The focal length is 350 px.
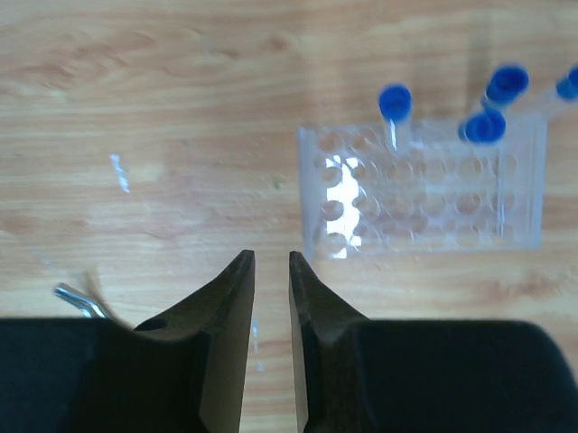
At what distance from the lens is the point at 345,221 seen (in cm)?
23.5

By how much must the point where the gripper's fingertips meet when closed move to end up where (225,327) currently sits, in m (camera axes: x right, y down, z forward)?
(-0.008, 0.007, -0.068)

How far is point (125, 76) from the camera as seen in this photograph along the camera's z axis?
0.748 feet

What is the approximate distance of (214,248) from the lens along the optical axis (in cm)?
24.4

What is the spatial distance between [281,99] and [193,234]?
0.108 metres

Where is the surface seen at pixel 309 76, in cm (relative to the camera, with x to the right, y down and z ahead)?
(1.4, -8.7, 22.1)

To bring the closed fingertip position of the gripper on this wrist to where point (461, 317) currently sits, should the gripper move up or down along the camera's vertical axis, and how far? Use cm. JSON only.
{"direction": "down", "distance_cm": 5.2}

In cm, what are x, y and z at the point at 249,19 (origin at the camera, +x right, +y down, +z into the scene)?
(-2.3, -12.2, 21.7)

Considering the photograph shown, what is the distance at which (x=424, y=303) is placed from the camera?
0.791 ft

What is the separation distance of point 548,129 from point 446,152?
0.207ft

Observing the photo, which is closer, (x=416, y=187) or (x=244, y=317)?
(x=244, y=317)

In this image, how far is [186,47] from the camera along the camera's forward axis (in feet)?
0.730

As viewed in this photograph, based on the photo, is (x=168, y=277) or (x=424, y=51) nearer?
(x=424, y=51)

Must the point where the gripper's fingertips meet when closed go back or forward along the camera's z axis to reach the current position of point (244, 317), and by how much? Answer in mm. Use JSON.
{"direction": "back", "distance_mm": 33}

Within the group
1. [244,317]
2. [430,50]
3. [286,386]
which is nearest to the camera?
[244,317]

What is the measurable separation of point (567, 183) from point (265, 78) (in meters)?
0.203

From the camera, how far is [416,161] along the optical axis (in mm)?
225

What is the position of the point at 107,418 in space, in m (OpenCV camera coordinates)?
(-0.019, 0.021, 0.036)

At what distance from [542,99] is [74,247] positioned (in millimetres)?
327

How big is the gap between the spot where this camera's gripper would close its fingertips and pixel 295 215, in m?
0.090

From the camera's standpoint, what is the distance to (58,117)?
0.236 meters

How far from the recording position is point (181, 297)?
0.827ft

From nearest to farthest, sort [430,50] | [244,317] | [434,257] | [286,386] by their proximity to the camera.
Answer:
[244,317], [430,50], [434,257], [286,386]

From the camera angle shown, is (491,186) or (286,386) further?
(286,386)

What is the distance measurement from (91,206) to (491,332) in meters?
0.264

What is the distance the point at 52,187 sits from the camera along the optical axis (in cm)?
24.4

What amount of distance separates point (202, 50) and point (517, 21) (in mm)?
192
